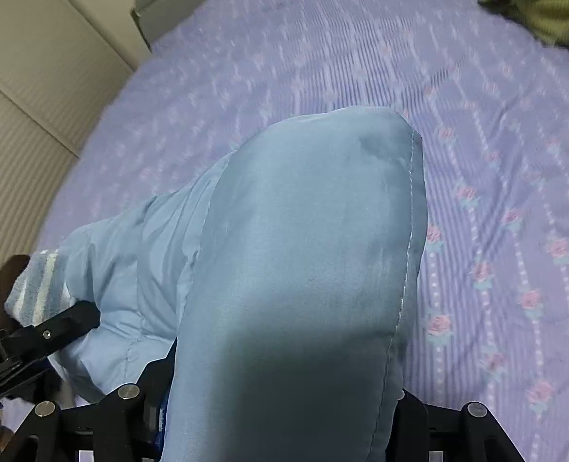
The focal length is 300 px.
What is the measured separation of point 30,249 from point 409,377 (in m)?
1.563

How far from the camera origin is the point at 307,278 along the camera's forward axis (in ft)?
0.211

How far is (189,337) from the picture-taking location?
0.230ft

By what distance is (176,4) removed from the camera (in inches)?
46.50

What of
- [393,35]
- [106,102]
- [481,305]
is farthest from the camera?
[106,102]

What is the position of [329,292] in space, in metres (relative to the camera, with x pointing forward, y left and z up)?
(0.063, -0.010, -0.013)

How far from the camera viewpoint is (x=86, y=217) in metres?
0.560

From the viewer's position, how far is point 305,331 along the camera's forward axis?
60 mm

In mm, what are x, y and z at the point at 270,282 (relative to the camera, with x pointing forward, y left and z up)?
(65, 3, -11)

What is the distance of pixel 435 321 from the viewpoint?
8.31 inches

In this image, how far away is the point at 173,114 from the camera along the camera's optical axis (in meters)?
0.621

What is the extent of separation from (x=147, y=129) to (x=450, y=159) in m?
0.643

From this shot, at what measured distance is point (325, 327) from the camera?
2.37 inches

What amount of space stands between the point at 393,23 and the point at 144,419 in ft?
2.263

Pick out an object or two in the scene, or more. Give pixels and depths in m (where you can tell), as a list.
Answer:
- puffy blue pants [295, 308]: 0.061 m
- bed [523, 192]

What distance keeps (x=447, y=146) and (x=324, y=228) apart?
0.313m

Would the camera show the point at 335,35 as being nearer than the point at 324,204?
No

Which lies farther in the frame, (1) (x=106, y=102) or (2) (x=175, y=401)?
(1) (x=106, y=102)
